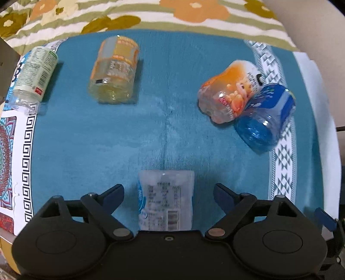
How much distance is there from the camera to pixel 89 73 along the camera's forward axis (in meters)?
0.21

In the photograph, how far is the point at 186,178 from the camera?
0.14 meters

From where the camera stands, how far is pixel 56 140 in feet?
0.66

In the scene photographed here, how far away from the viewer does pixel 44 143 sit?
0.651 ft

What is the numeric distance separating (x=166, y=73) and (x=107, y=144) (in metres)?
0.13

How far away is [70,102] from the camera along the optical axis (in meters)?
0.21

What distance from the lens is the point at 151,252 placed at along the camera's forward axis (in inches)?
1.98

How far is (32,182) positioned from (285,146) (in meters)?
0.43

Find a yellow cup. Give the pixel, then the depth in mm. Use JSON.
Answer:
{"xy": [115, 68], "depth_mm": 160}

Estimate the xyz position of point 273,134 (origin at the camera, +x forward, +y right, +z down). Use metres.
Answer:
(0.168, 0.128, -0.018)

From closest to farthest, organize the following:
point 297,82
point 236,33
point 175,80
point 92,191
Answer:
1. point 92,191
2. point 175,80
3. point 297,82
4. point 236,33

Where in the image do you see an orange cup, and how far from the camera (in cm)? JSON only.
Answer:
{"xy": [228, 91], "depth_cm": 16.2}

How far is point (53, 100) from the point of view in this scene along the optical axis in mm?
206

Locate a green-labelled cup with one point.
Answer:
[34,73]

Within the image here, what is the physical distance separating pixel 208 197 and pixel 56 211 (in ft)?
0.60

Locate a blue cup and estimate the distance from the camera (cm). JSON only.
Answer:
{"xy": [266, 117], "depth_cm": 16.4}

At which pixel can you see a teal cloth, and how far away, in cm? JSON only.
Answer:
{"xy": [107, 140], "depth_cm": 20.7}

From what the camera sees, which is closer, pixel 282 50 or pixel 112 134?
pixel 112 134

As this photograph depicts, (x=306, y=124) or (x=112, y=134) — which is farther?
(x=306, y=124)

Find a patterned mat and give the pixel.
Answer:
(8,161)

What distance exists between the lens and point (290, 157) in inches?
8.77

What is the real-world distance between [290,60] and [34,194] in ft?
1.91

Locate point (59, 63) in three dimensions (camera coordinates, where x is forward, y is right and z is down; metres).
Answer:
(0.213, -0.201, -0.158)
